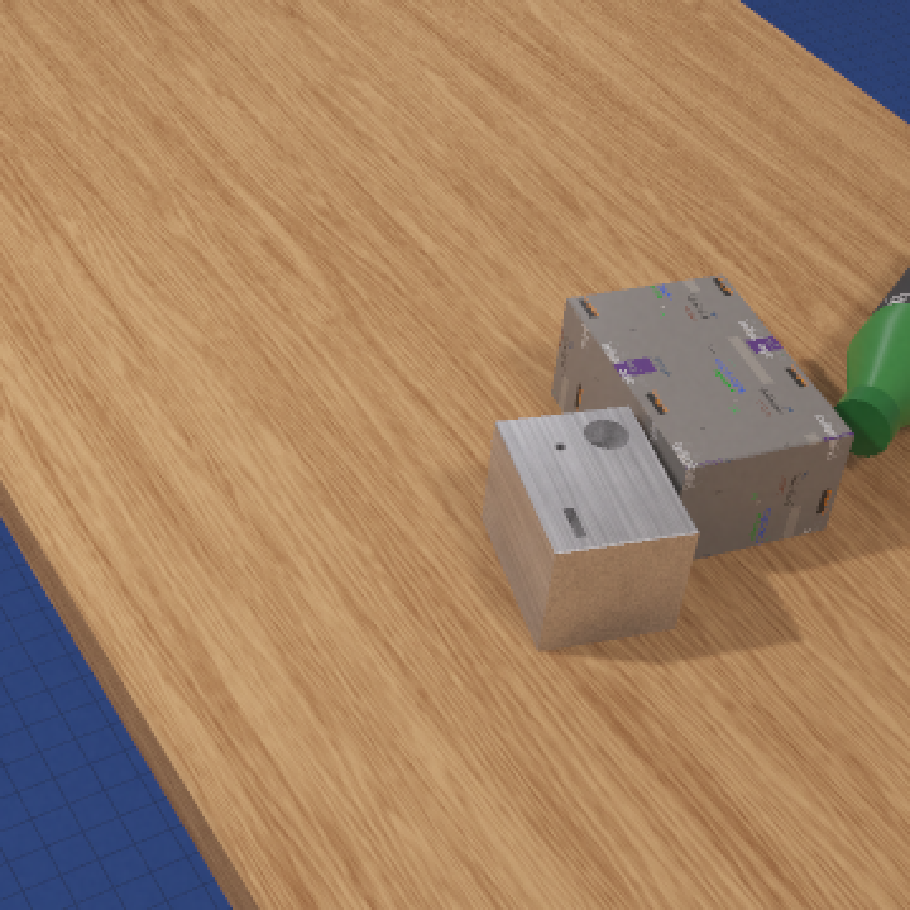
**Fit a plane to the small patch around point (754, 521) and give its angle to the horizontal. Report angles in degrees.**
90

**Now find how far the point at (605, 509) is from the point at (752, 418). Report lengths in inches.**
3.5

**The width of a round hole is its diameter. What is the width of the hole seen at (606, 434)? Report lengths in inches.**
0.7

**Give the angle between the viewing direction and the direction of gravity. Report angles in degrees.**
49

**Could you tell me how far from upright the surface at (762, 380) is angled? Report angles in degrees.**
90

